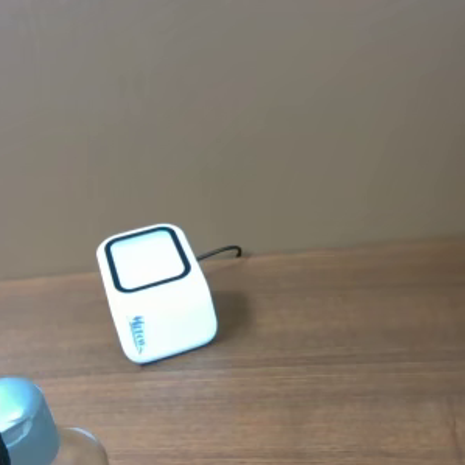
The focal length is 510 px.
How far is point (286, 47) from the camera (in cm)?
52.0
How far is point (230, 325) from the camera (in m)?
0.50
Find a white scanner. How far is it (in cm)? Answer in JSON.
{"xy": [157, 293], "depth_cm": 45.2}
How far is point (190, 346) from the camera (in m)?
0.47
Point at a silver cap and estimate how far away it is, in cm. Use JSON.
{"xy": [2, 405], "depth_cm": 16.0}
